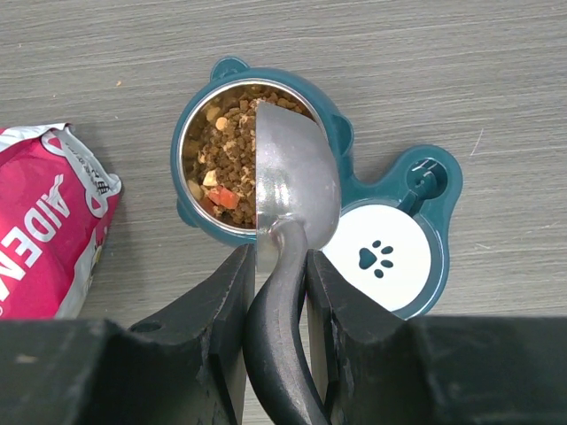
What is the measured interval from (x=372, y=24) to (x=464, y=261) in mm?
240

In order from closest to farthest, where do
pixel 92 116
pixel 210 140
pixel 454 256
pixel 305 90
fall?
pixel 305 90 → pixel 210 140 → pixel 454 256 → pixel 92 116

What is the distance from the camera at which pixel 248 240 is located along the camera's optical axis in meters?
0.30

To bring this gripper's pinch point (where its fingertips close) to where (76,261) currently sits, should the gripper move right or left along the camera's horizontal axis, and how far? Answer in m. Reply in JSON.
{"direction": "left", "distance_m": 0.145}

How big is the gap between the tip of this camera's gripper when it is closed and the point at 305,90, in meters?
0.18

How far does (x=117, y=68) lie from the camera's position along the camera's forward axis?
0.38 meters

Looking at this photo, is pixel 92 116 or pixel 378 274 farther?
pixel 92 116

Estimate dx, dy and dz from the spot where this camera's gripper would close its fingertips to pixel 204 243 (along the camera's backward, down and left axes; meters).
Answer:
(-0.207, 0.012, 0.071)

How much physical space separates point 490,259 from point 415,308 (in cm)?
9.0

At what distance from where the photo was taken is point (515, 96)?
0.35 meters

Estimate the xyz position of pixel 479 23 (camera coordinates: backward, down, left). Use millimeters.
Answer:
(-362, -180, -187)

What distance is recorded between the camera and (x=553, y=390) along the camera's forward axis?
1.20 inches

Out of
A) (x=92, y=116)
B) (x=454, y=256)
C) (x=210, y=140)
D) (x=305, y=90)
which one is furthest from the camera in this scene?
(x=92, y=116)

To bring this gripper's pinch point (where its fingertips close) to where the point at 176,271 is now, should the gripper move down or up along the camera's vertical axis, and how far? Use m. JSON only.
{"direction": "down", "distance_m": 0.037}

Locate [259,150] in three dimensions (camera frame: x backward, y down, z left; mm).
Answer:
(-166, -27, 11)

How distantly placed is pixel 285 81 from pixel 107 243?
8.83 inches

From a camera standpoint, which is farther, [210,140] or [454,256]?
[454,256]

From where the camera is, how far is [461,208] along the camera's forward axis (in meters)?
0.34

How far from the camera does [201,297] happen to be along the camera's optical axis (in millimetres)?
94

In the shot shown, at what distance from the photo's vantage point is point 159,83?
375 millimetres

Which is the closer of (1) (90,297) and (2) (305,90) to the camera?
(2) (305,90)

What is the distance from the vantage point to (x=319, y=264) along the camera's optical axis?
12.3cm

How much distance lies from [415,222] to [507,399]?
306mm

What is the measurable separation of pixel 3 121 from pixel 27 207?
0.19 metres

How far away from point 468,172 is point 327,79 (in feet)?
0.52

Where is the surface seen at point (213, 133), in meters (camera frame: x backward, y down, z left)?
(-0.311, -0.064, 0.057)

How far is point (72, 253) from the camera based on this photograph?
0.27 metres
